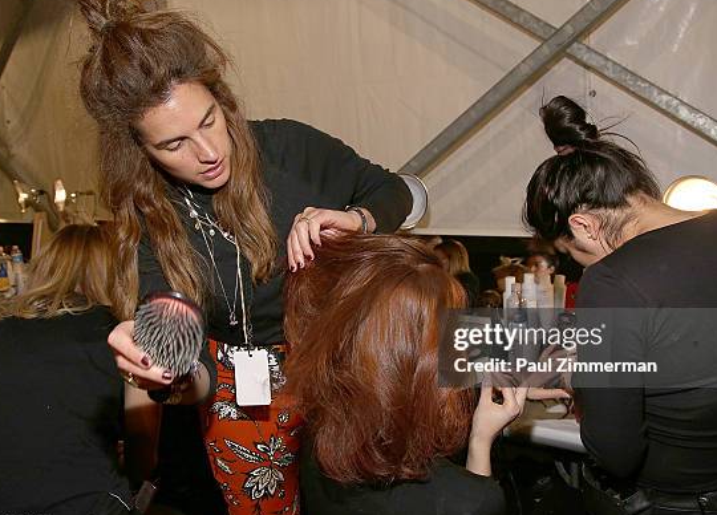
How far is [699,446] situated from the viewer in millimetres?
1190

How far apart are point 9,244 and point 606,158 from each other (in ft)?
12.9

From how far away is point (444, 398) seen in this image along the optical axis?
109cm

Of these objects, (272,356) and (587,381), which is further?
(272,356)

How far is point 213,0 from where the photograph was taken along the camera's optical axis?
339 centimetres

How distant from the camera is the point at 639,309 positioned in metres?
1.10

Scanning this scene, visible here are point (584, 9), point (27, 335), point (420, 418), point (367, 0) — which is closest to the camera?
point (420, 418)

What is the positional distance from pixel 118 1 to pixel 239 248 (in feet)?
1.70

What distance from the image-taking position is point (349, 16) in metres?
3.04

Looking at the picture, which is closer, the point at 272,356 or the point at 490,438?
the point at 490,438

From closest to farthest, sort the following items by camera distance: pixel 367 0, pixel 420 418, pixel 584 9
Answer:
pixel 420 418, pixel 584 9, pixel 367 0

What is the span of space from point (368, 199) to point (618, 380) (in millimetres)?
627

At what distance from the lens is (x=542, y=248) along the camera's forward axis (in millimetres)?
2412

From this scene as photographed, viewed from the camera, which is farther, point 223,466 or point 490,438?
point 223,466

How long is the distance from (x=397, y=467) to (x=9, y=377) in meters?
0.79

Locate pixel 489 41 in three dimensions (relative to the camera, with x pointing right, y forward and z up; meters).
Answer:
(0.52, 2.74, 0.86)

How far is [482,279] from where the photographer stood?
278cm

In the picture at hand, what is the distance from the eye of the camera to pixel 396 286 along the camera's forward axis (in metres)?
1.08

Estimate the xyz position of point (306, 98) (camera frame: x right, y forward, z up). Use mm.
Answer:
(-244, 3214, 737)

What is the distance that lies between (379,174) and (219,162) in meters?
0.39

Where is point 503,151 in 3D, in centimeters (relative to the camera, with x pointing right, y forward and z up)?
(59, 279, 43)

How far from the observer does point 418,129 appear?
117 inches

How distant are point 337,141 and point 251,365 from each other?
0.54 metres
